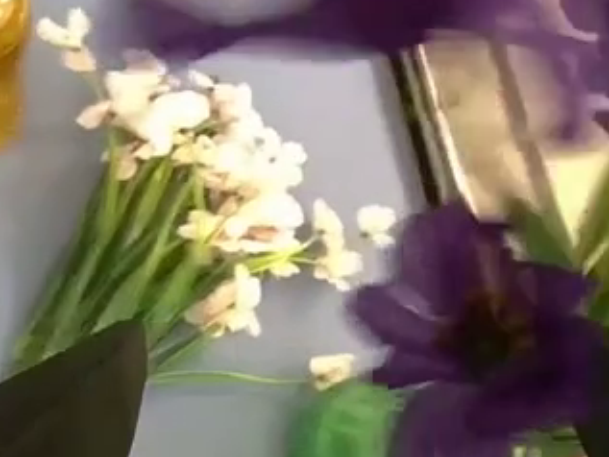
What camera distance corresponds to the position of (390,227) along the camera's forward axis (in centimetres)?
38.7

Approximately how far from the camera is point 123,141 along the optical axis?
0.318 metres

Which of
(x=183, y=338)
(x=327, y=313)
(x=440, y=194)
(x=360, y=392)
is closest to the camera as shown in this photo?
(x=360, y=392)

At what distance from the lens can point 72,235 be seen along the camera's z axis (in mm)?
325

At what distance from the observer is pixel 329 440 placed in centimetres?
27.6

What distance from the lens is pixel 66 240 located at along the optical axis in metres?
0.323

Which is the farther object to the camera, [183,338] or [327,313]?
[327,313]

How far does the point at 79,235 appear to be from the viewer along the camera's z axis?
12.46 inches

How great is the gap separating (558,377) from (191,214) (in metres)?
0.239

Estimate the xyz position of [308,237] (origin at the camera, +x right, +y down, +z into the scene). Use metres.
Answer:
(0.002, 0.005, 0.379)

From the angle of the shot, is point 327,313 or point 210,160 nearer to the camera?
point 210,160

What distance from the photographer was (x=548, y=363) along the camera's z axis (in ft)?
0.358

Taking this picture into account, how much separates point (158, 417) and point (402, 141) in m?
0.251

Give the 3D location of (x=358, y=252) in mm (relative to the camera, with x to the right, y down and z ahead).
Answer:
(34, 15, 394)

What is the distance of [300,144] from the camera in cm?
40.6

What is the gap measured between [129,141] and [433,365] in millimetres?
237

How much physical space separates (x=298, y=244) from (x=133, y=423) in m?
0.251

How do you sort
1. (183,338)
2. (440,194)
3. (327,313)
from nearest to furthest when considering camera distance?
(183,338) < (327,313) < (440,194)

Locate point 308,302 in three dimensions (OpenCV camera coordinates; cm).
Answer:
(0.2, 4.4, 36.7)

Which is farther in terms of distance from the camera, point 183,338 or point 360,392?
point 183,338

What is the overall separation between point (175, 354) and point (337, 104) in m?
0.208

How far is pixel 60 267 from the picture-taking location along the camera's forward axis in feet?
1.031

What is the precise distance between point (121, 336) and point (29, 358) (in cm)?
22.2
